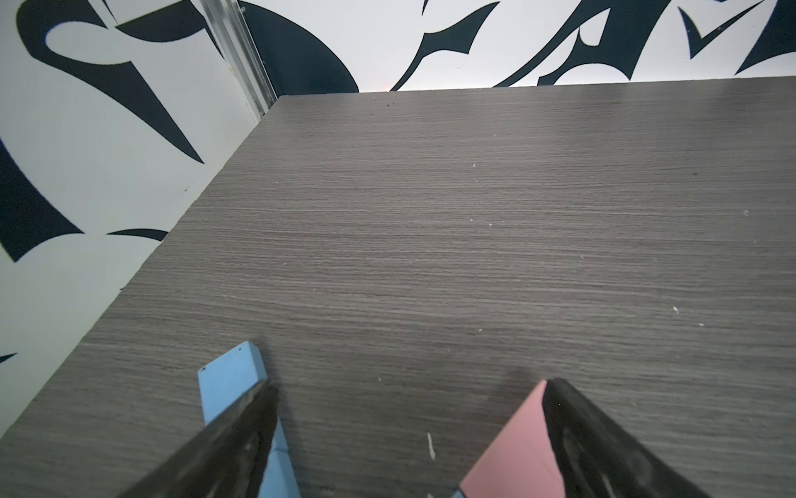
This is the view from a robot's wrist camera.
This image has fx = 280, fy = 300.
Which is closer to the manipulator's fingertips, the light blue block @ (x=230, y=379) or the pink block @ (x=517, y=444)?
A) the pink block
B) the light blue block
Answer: A)
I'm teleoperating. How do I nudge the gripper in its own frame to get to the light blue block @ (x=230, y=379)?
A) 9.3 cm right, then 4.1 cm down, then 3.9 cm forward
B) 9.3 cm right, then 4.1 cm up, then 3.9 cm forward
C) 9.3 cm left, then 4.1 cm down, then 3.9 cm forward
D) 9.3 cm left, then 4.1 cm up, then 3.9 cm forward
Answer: C)
